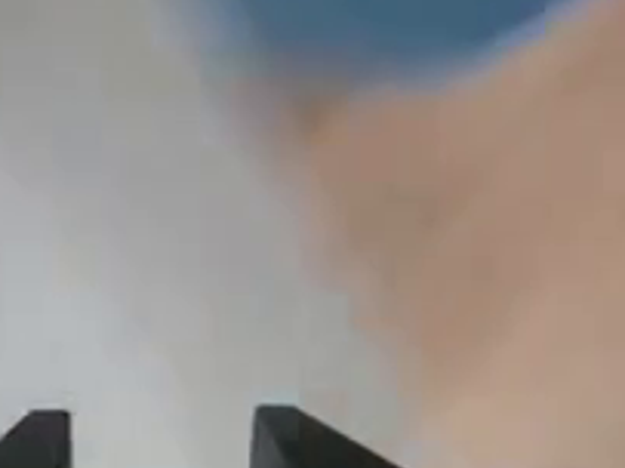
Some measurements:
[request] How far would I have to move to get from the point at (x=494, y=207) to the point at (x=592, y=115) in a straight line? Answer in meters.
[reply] about 0.047 m
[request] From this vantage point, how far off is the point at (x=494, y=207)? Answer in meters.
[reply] about 0.300 m
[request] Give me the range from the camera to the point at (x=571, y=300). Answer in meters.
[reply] about 0.329 m
